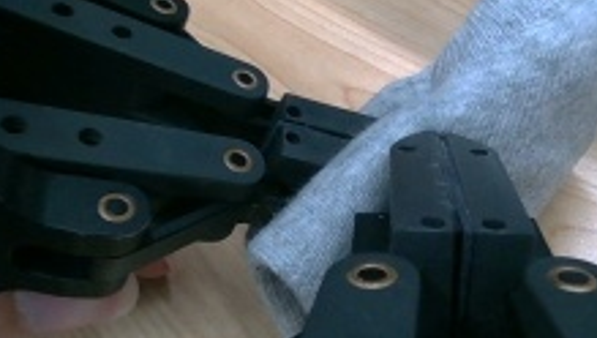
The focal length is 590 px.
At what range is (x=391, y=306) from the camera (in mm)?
62

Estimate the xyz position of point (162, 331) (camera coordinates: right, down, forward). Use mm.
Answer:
(-31, 38, 147)

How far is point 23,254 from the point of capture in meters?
0.093

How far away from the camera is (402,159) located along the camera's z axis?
8.7 centimetres

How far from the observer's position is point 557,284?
65 millimetres

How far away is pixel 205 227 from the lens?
10.5 centimetres

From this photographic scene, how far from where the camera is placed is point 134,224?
0.090 meters

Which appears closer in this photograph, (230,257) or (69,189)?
(69,189)

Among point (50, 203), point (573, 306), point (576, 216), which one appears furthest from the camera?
point (576, 216)

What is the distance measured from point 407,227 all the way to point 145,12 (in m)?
0.075

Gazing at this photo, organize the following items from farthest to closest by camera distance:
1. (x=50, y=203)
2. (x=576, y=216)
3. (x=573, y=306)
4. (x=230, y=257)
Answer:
(x=230, y=257) > (x=576, y=216) > (x=50, y=203) > (x=573, y=306)

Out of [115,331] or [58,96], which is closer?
[58,96]

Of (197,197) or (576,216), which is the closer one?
(197,197)

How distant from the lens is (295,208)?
0.090 m

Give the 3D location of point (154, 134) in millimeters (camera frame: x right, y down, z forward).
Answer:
(-23, -6, 100)

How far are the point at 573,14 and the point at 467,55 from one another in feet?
0.062

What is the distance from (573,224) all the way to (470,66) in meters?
0.063

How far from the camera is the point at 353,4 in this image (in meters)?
0.206

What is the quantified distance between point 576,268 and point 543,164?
0.035 m

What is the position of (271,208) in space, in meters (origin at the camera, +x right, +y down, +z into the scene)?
(-0.004, 0.007, 0.111)

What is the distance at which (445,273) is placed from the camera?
0.072 metres

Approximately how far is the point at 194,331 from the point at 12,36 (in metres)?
0.074

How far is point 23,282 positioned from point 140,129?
2.8cm
